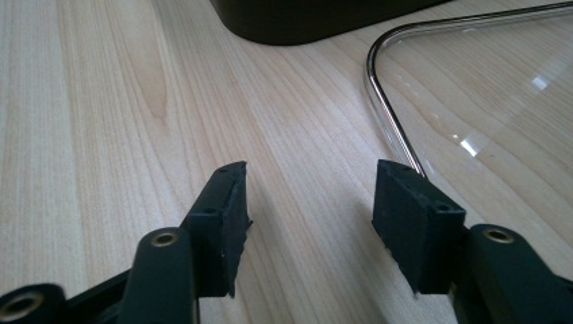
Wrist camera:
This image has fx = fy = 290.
Seen from the camera, of pixel [500, 219] and pixel [210, 110] the further one is pixel [210, 110].
The distance between the camera and pixel [250, 78] comes out to 148 millimetres.
Looking through the camera, pixel [206, 257] is about 65 millimetres away.
In camera coordinates, pixel [81, 30] has a depth of 173 millimetres.
Measured from the camera, pixel [292, 259] is 101 millimetres away.
